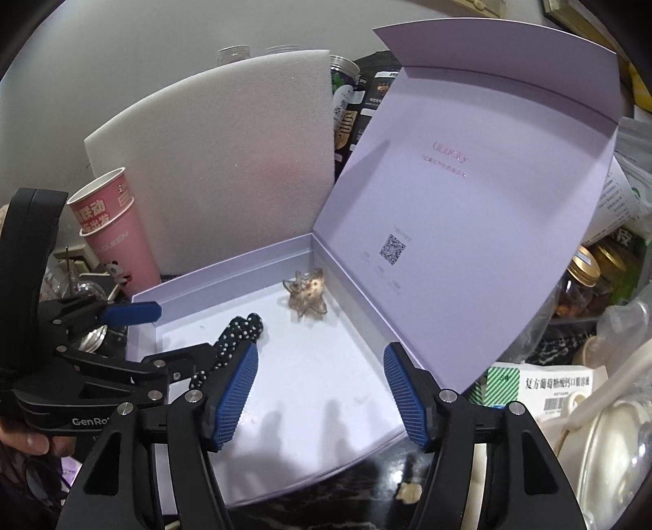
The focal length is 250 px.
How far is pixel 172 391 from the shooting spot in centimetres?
19.8

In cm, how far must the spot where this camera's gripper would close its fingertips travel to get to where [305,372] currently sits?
10.2

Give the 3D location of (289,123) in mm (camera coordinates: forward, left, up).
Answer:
(199, 29, 143)

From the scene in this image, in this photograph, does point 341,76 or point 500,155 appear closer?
point 500,155

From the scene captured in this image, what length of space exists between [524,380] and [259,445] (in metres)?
0.201

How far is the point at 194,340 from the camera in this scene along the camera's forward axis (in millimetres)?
243

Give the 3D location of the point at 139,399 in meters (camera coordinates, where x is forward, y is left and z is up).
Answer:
(0.077, 0.077, -0.051)

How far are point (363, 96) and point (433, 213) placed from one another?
199mm

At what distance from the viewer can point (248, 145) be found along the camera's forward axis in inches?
8.30

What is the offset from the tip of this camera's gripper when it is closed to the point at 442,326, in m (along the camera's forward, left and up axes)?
(0.019, -0.078, 0.005)

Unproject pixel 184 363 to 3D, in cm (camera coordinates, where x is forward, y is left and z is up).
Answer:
(12.4, 7.9, -4.9)

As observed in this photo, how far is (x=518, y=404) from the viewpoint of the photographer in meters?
0.060

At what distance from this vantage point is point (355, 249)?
22.3 centimetres

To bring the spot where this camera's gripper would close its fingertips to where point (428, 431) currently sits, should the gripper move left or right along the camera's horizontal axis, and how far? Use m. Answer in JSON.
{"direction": "right", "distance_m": 0.032}

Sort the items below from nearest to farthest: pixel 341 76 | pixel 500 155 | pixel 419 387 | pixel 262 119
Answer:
pixel 419 387, pixel 500 155, pixel 262 119, pixel 341 76

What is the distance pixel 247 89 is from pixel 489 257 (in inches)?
9.12

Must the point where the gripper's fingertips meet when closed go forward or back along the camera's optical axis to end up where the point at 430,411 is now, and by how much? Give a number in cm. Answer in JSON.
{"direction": "back", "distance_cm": 6.1}

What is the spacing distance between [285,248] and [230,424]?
8.71 inches

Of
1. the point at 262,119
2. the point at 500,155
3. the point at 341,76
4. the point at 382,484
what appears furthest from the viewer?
the point at 341,76

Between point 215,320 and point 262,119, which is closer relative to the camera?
point 262,119

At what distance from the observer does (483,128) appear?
0.127 metres

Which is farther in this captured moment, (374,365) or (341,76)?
(341,76)

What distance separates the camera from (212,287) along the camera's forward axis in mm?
263

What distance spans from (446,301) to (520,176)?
97 mm

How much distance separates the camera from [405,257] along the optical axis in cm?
17.8

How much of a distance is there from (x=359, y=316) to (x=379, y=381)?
0.206 ft

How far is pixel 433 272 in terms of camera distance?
0.159 m
